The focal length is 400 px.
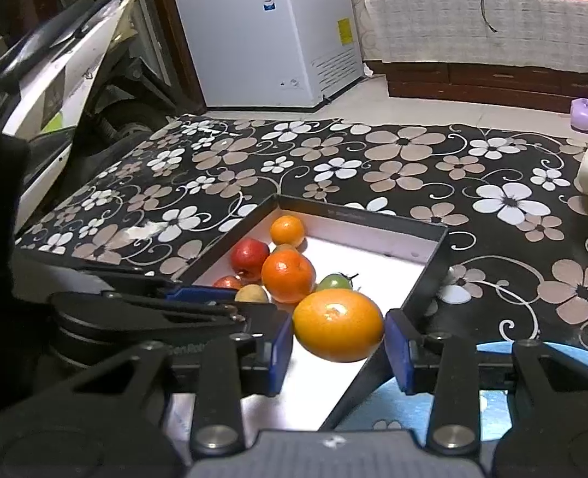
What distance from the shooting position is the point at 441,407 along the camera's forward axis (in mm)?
65

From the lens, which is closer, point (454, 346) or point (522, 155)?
point (454, 346)

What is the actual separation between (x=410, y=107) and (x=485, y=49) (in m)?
0.444

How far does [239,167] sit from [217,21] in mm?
1721

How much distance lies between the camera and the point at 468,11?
1.351 meters

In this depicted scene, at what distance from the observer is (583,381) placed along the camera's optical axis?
0.208 feet

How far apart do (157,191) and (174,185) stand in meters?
0.028

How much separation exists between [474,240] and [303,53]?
1.675 m

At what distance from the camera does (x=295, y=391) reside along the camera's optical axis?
0.253 m

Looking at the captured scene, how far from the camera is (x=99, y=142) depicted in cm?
121.6

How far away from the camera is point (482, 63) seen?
1.467 m

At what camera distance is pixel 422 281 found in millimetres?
251

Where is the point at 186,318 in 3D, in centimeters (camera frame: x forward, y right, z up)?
(16.2, -4.5, -3.3)

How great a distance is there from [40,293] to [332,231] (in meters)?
0.265

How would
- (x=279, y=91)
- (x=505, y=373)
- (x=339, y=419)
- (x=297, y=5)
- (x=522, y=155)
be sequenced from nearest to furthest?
(x=505, y=373), (x=339, y=419), (x=522, y=155), (x=297, y=5), (x=279, y=91)

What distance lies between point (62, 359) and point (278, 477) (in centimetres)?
10.6

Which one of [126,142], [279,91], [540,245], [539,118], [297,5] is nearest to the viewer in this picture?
[540,245]

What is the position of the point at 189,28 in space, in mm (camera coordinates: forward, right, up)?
(2030, -621, 1178)

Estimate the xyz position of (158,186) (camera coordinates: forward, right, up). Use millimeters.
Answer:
(572, -201, 76)

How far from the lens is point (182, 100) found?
1543mm

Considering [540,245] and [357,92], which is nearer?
[540,245]

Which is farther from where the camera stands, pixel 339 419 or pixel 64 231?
pixel 64 231

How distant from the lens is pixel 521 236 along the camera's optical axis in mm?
311
